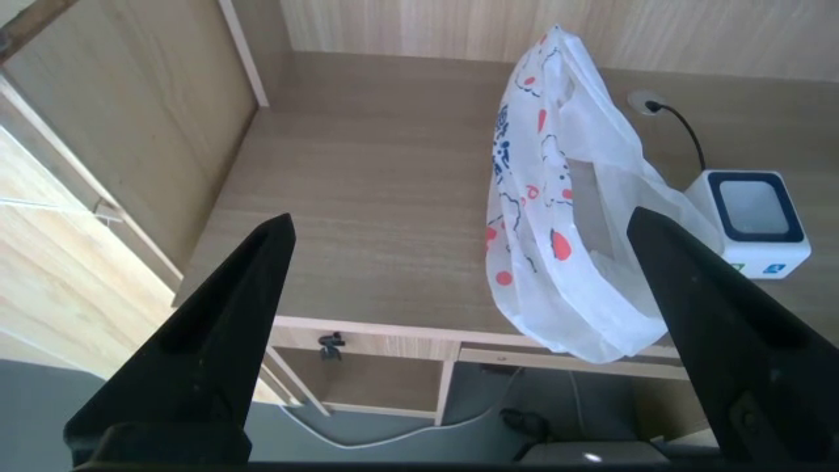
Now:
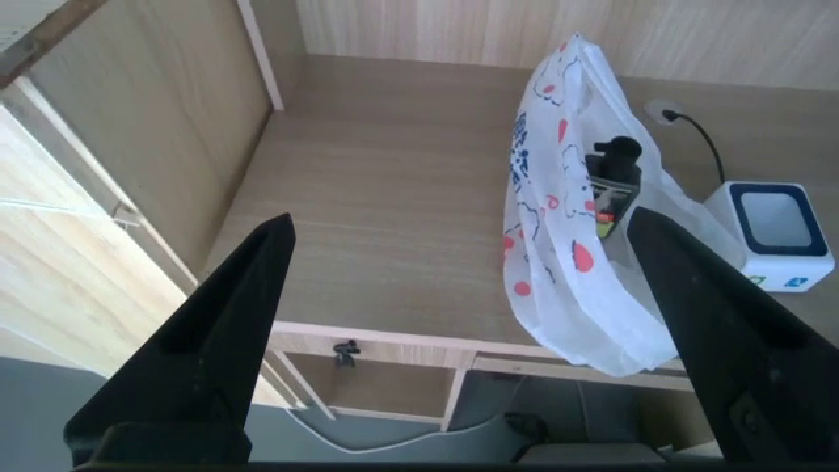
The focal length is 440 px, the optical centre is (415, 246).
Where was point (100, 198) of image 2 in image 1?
[80, 194]
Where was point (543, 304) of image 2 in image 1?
[524, 293]
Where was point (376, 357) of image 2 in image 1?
[363, 349]
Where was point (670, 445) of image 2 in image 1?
[662, 435]
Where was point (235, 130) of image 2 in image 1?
[219, 127]
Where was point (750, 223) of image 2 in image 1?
[728, 211]
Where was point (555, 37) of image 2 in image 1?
[537, 30]
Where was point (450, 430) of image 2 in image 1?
[443, 424]
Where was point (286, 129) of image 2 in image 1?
[271, 125]
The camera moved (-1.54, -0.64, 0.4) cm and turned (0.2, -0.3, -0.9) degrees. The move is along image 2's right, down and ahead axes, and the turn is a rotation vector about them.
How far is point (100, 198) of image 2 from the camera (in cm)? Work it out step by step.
Same point in image 1: (80, 194)
Lens distortion: small
Without the rotation = (80, 194) rotated by (-0.2, 0.3, 0.9) degrees = (85, 191)
Parallax in x = 85 - 100 = -15 px
Pixels from centre = 85 - 415 = -330 px
Depth = (focal length * move right - pixels from centre * move ahead) / parallax = (440 * (-1.54) - (-330) * 0.4) / (-15) = (-677.6 - (-132)) / (-15) = -545.6 / (-15) = 36.4 cm
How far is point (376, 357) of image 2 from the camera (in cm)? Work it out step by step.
Same point in image 1: (363, 349)
Lens distortion: small
Without the rotation = (363, 349) rotated by (-0.2, 0.3, 0.9) degrees = (364, 350)
Parallax in x = 364 - 376 = -12 px
Pixels from centre = 364 - 415 = -51 px
Depth = (focal length * move right - pixels from centre * move ahead) / parallax = (440 * (-1.54) - (-51) * 0.4) / (-12) = (-677.6 - (-20.4)) / (-12) = -657.2 / (-12) = 54.8 cm
